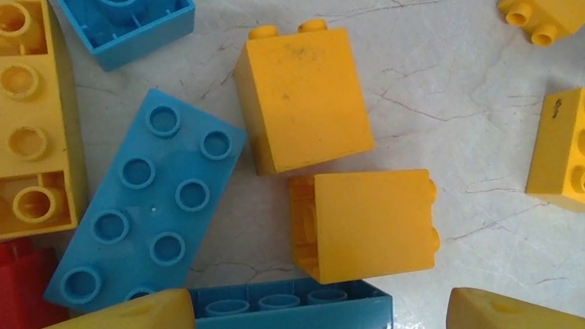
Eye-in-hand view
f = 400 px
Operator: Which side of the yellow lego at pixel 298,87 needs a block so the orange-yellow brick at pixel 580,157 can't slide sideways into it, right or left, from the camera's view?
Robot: Right.
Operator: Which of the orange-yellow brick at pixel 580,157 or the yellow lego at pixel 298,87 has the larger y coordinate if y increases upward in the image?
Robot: The yellow lego.
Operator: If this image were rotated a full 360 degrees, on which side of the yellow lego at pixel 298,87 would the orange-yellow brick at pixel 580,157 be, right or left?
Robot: Right.
